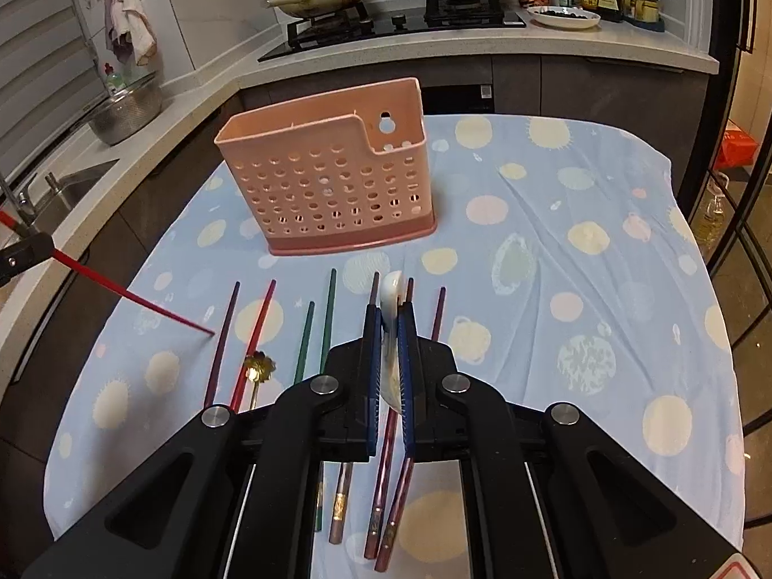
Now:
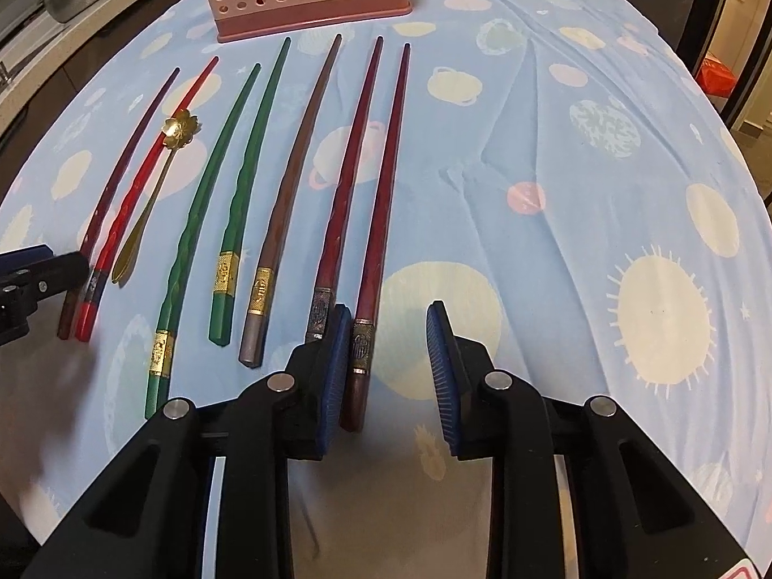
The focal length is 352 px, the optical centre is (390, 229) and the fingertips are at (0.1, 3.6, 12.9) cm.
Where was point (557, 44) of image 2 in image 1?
[562, 261]
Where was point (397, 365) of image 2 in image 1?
[413, 540]
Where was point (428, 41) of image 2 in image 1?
[451, 280]
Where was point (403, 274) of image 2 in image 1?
[420, 498]
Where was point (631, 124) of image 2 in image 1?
[611, 351]
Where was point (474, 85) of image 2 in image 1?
[484, 338]
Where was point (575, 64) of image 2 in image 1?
[574, 288]
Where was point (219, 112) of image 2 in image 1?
[288, 352]
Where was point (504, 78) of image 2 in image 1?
[510, 323]
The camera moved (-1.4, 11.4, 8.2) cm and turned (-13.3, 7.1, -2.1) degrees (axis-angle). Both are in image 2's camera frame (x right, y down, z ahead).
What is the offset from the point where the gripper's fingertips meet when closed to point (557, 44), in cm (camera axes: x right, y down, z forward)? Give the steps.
Same point in image 1: (562, 261)
Lens distortion: too large to triangulate
Depth by eye ≈ 23.5 cm
Right of the camera ≈ 13.7 cm
Down from the camera ≈ -15.1 cm
From the fingertips = (right, down, depth) - fingertips = (13.7, -15.1, 23.5) - (0.1, 3.6, 12.9) = (13.6, -18.7, 10.6) cm
Would the fingertips close on that exact spot? no
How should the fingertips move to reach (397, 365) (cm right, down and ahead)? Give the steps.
Same point in image 1: (413, 540)
Lens distortion: too large to triangulate
Depth by eye ≈ 11.7 cm
Right of the camera ≈ 0.3 cm
Down from the camera ≈ 4.8 cm
From the fingertips = (right, down, depth) - fingertips = (0.3, 4.8, 11.7) - (0.1, 3.6, 12.9) = (0.2, 1.2, -1.2) cm
Would the fingertips close on that exact spot? yes
